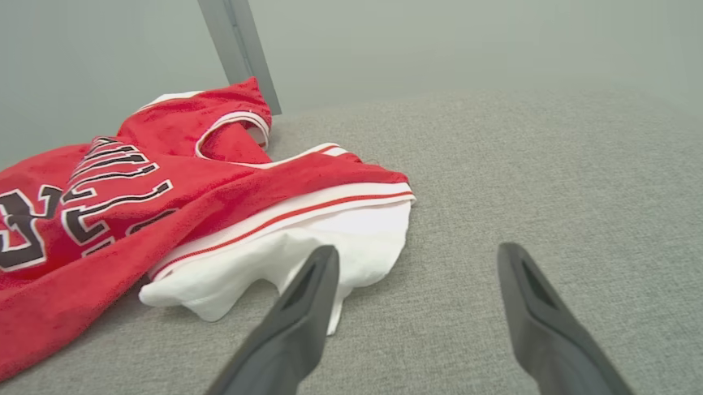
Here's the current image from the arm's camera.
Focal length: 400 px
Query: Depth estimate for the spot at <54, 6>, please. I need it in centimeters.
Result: 67
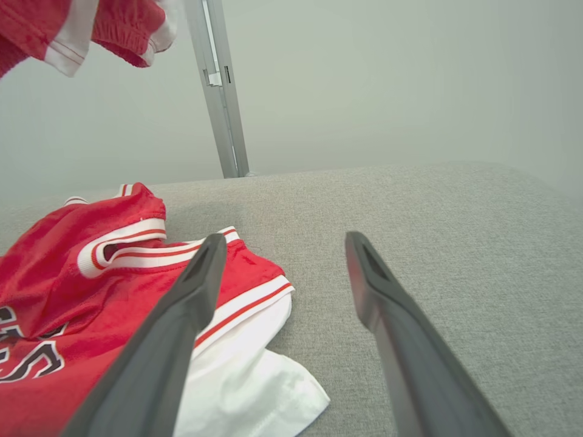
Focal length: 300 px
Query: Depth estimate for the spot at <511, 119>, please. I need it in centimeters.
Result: 72
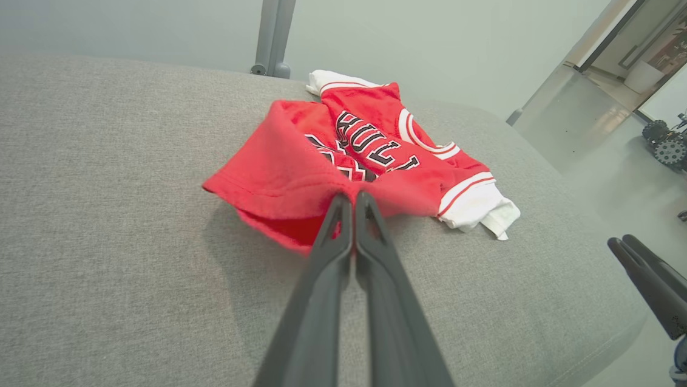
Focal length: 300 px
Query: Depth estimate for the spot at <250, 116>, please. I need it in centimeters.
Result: 35
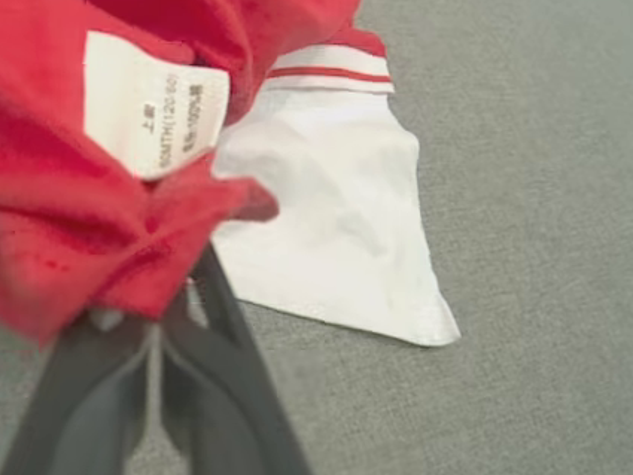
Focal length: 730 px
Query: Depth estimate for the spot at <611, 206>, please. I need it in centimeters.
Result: 40
